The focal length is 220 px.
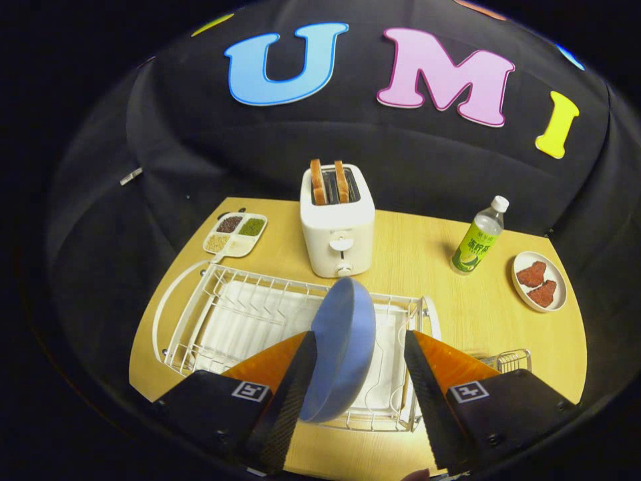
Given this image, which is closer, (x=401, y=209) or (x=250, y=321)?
(x=250, y=321)

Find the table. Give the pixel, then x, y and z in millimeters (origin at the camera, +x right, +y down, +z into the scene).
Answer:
(501,321), at (338, 180, 284)

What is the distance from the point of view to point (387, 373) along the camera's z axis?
0.859 feet

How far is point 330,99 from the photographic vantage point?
42.0 centimetres

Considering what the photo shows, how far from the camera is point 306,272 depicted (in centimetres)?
43.2

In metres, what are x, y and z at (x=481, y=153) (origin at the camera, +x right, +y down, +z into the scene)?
(0.406, -0.276, 0.421)

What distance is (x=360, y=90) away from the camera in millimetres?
386

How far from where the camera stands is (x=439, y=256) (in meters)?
0.427

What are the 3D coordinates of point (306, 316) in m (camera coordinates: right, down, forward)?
(-0.028, 0.147, 0.352)

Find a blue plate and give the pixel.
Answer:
(344, 347)

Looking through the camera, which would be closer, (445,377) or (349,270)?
(445,377)

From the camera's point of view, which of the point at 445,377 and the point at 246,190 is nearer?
the point at 445,377

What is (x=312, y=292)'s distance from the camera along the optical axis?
385mm

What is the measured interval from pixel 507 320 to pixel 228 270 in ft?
1.805

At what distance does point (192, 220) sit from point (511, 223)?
1217 mm

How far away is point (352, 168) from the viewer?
44.0 centimetres

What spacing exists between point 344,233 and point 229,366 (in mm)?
329

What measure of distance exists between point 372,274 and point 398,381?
0.239m

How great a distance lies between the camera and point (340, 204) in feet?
1.166

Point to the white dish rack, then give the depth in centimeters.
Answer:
[234,313], 36.9 centimeters
